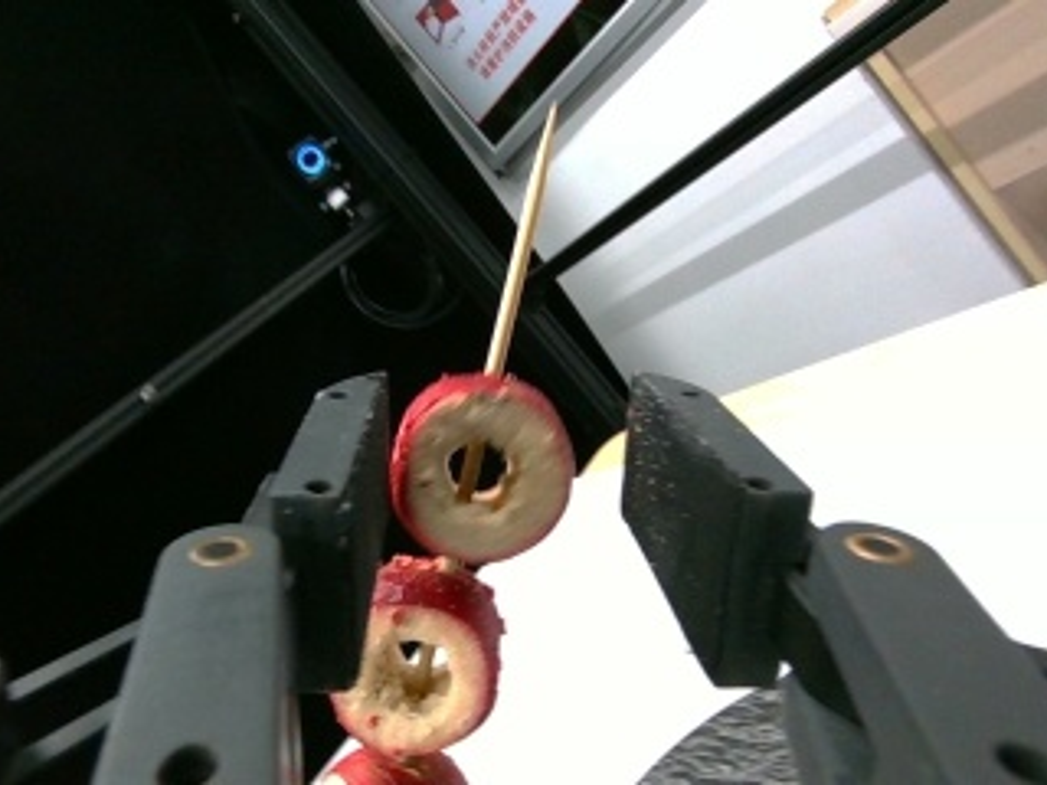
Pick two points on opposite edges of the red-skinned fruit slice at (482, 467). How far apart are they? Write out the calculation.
Real size ~ 2.8 cm
Edges: (462, 557), (502, 379)
Size in the image = sqrt((502 - 462)**2 + (557 - 379)**2) = 182 px
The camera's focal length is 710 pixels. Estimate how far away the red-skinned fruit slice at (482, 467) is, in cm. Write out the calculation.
Distance = focal length * real size / size in the image = 710 * 2.8 / 182 = 10.9 cm
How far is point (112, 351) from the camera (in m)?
1.24
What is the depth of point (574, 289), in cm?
180.3
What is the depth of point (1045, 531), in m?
0.24
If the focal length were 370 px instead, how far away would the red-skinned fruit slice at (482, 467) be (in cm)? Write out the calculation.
Distance = focal length * real size / size in the image = 370 * 2.8 / 182 = 5.7 cm
